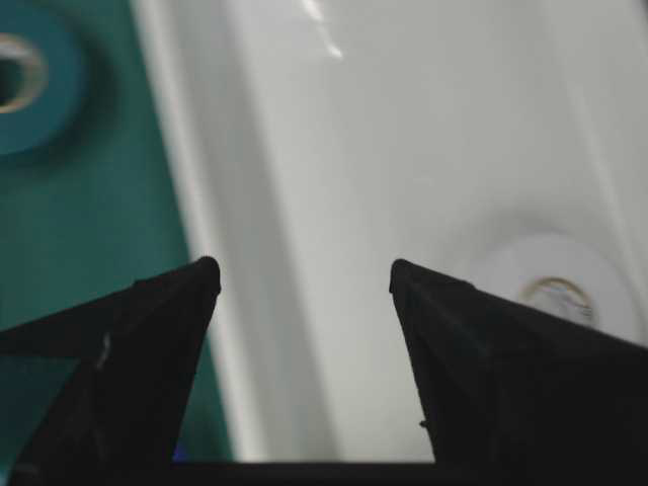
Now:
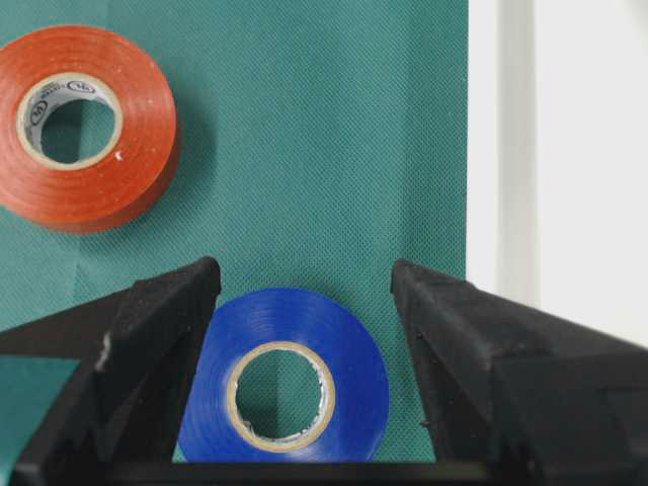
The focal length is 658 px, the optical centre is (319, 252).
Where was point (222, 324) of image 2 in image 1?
hidden
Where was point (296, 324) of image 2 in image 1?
hidden
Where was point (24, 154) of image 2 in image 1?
out of view
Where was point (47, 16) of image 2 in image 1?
out of view
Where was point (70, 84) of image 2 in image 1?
out of view
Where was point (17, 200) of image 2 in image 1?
out of view
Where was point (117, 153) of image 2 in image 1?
out of view
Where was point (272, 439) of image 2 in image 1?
out of view
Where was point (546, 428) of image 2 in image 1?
on the gripper
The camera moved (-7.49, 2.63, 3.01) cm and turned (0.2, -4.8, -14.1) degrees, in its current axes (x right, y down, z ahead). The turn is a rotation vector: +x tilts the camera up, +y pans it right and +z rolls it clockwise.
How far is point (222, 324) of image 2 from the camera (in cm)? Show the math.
Match in image 1: hidden, so can't triangulate
Depth ≈ 22.5 cm
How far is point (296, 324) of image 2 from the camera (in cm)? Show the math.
Match in image 1: hidden, so can't triangulate
Depth ≈ 22.7 cm
